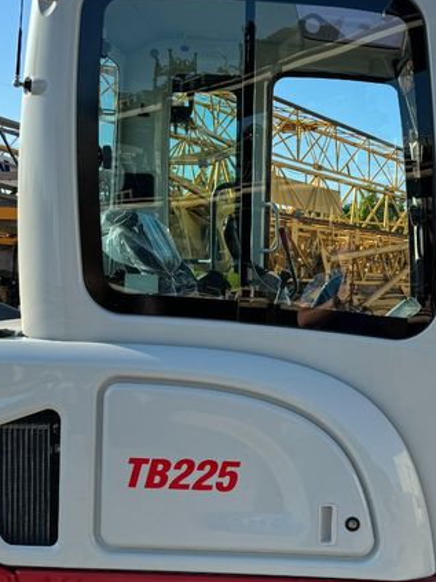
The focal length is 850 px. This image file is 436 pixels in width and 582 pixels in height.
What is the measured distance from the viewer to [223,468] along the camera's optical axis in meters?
2.45

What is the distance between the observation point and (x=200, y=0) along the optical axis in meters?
2.60

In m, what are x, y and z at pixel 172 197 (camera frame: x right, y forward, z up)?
(-0.13, 2.67, 0.29)

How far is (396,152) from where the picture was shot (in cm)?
257

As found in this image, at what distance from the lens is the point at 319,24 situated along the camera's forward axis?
2.58 m

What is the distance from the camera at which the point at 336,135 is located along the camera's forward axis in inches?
103

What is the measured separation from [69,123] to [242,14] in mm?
609

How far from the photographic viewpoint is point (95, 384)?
8.15 ft

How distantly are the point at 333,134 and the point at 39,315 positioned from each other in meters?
1.05

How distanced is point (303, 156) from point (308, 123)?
106 mm

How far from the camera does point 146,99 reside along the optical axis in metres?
2.70

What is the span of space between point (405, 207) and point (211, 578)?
1.25 m

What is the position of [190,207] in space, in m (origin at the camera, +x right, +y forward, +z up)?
(-0.08, 2.63, 0.25)

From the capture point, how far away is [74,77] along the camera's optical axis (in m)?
2.61

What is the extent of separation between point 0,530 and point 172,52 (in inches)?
60.5

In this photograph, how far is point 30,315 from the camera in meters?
2.63

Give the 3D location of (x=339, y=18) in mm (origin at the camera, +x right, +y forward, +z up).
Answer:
(367, 2572, 814)

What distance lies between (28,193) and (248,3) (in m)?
0.87
